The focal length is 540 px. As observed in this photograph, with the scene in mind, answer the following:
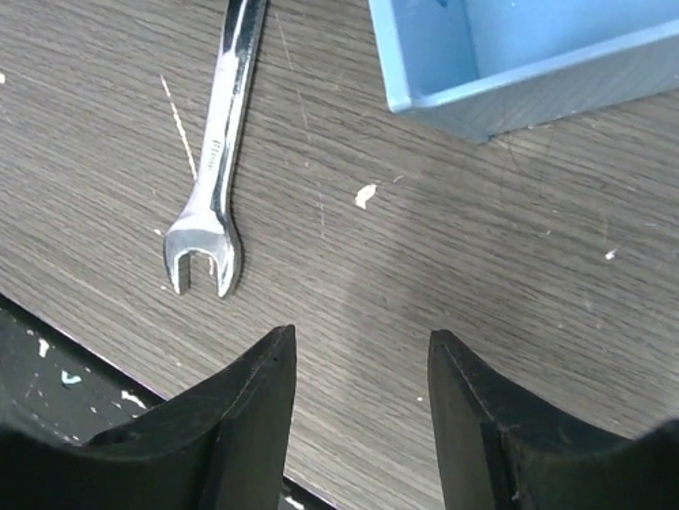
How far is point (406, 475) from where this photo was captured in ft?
0.61

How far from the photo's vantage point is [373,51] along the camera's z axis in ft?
0.58

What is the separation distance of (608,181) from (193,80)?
0.498 ft

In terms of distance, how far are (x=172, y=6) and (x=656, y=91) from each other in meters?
0.17

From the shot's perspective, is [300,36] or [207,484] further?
[300,36]

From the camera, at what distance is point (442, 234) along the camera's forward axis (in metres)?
0.17

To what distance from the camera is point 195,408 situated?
0.294 ft

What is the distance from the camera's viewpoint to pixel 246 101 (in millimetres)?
199

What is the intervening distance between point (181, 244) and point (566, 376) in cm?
15.0

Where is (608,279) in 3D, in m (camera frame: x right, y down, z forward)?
(0.080, 0.007, 0.153)

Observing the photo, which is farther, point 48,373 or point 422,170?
point 48,373

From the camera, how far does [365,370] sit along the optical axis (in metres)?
0.19

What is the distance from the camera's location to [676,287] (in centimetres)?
14.6

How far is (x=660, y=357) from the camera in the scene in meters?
0.15

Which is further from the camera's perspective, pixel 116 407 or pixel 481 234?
pixel 116 407

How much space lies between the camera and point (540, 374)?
164 millimetres

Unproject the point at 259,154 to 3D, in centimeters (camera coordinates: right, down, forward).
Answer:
(-2.9, -3.7, 20.0)

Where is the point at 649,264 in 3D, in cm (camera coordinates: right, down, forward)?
(8.9, 0.3, 14.8)

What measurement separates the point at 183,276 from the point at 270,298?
0.134ft

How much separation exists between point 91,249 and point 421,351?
0.15m

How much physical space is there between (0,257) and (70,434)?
9.2 cm

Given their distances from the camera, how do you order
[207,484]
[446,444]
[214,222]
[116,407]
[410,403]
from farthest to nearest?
[116,407] > [214,222] > [410,403] > [446,444] > [207,484]

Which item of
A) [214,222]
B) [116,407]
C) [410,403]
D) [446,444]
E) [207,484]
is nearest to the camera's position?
[207,484]
